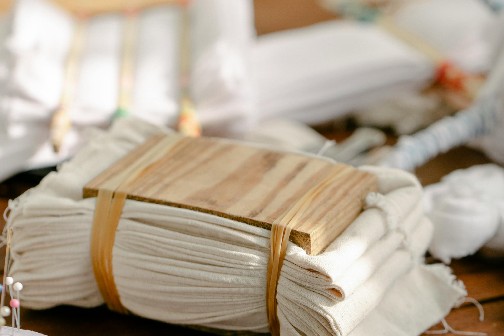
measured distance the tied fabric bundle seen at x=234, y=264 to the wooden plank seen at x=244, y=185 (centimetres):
3.3
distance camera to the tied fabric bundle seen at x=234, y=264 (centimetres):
37.4
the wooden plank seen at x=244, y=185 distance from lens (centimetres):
39.4
